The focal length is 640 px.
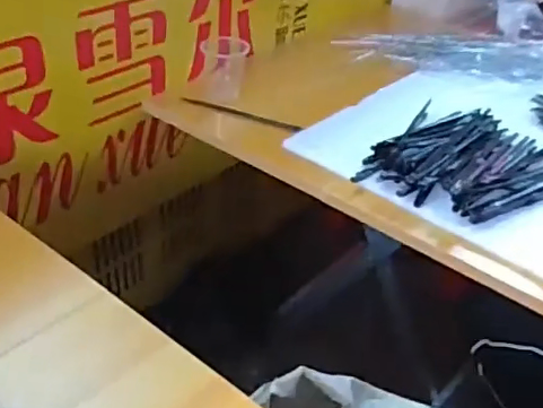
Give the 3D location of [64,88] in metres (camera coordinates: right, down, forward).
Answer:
(-0.241, -0.133, 0.747)

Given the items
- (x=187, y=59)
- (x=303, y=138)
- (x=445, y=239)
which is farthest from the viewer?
(x=187, y=59)

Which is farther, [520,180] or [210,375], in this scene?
[520,180]

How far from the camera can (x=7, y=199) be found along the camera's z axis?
747 mm

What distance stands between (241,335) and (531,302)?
0.66 m

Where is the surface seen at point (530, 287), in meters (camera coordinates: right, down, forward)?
(0.241, 0.079, 0.605)

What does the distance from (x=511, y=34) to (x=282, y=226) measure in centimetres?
50.0

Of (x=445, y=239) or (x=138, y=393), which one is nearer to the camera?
(x=138, y=393)

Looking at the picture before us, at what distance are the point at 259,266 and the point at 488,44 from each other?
534 millimetres

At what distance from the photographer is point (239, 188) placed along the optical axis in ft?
3.87

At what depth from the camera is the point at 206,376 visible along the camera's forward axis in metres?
0.43

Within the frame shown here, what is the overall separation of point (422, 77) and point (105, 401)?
66.8 cm

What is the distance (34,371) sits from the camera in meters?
0.43

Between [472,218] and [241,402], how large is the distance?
0.36 m

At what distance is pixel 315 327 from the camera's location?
3.656ft

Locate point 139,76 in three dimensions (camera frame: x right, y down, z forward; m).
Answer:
(-0.171, -0.163, 0.831)

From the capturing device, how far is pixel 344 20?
120.6cm

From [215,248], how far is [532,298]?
2.201ft

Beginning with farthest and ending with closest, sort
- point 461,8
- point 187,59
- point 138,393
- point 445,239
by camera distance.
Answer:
point 461,8
point 187,59
point 445,239
point 138,393

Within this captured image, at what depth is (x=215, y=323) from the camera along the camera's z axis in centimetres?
116.6

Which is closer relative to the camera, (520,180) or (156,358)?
(156,358)

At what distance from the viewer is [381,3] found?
123.5 centimetres

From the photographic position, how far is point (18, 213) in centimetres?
76.6
